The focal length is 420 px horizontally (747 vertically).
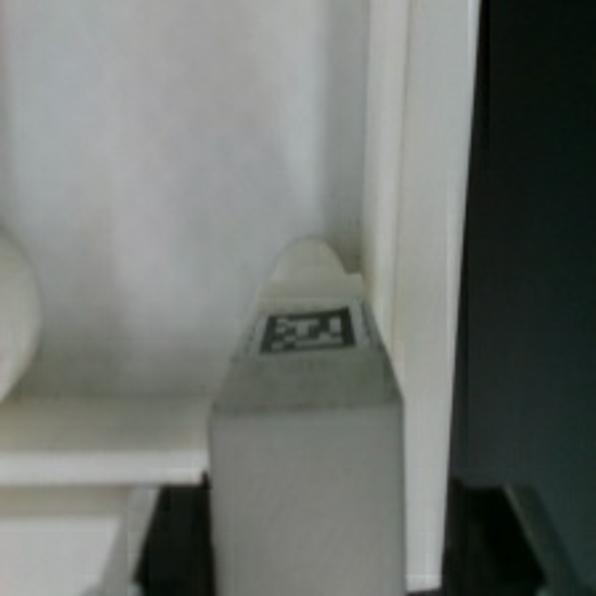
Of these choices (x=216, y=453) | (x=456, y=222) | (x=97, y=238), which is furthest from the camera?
(x=97, y=238)

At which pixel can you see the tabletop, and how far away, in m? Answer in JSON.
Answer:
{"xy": [160, 160], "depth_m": 0.150}

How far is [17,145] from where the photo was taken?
146 millimetres

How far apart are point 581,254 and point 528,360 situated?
0.031 metres

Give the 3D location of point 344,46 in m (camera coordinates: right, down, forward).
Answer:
(0.015, -0.048, 0.147)

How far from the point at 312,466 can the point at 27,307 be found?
128 millimetres

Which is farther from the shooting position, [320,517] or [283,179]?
[283,179]

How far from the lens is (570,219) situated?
164 mm

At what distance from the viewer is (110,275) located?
0.507ft

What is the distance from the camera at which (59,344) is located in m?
0.157

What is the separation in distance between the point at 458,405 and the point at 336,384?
0.114 metres

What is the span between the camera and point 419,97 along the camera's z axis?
0.126 metres

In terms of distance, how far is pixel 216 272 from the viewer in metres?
0.156

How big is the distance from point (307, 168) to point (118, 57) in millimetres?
68

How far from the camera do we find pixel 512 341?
0.556ft

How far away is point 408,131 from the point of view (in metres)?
0.128

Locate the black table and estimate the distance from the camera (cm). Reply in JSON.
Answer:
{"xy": [533, 267], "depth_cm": 16.5}

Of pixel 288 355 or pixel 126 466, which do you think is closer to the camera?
pixel 288 355

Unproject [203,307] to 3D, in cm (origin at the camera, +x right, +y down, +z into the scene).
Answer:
(-3.7, 0.3, 15.8)

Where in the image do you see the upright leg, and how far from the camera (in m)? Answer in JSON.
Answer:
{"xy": [429, 280], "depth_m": 0.135}
